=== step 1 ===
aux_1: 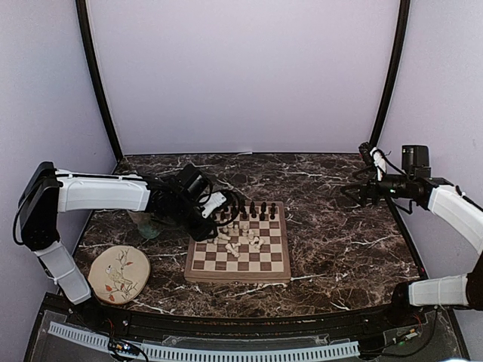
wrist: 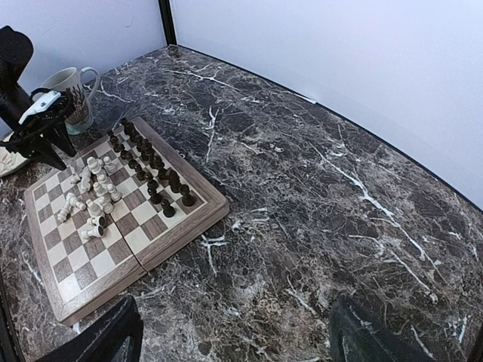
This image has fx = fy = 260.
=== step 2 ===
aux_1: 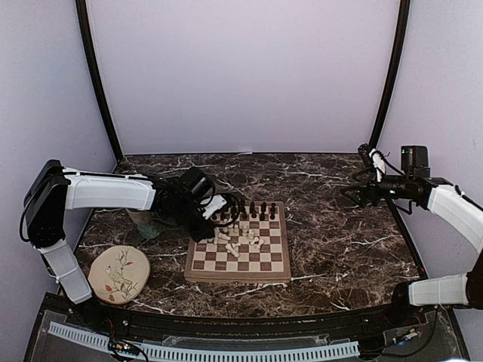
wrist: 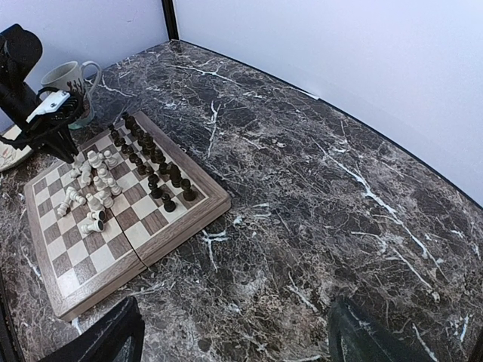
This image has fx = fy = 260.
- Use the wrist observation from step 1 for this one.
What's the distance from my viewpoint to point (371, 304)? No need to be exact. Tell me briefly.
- Roughly 267 mm from the viewpoint.
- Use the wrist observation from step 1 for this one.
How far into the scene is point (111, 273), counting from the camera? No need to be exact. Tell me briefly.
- Depth: 287 mm.
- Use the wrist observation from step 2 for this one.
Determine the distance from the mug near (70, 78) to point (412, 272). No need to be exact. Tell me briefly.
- Roughly 687 mm in a straight line.
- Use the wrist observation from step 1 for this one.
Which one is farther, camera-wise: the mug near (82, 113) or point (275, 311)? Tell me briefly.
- Farther: the mug near (82, 113)
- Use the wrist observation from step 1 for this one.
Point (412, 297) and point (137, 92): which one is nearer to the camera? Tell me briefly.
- Point (412, 297) is in front.
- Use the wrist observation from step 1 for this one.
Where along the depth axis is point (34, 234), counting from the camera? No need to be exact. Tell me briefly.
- About 326 mm from the camera.
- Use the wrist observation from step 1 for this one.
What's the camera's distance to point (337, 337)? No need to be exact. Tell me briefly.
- Estimated at 86 mm.
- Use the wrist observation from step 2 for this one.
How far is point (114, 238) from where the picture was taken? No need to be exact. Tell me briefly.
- 312 mm.
